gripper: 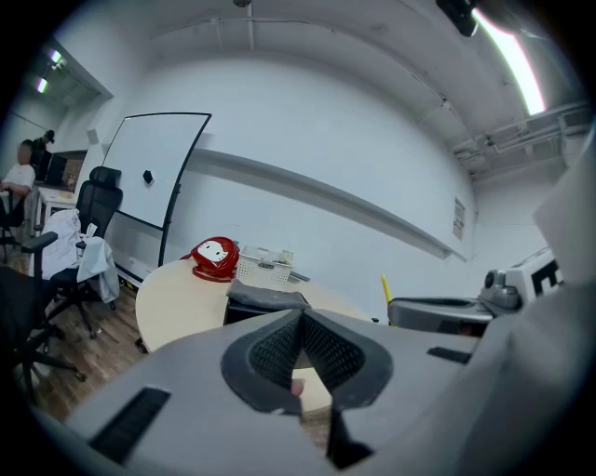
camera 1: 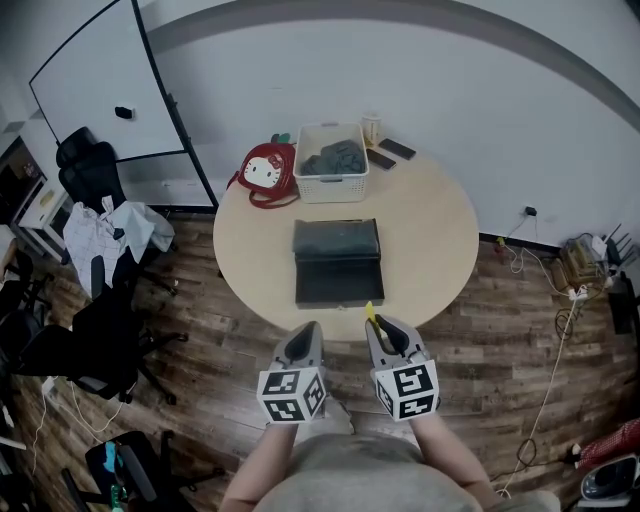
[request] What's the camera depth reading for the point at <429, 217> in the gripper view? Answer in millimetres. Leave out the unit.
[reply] 1188
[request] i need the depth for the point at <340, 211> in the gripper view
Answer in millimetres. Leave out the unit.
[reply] 1163
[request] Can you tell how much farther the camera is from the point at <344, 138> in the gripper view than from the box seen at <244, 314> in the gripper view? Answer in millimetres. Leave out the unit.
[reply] 709
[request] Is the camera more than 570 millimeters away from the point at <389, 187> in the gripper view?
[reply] yes
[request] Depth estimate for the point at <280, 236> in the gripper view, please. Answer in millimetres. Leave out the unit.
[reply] 1098
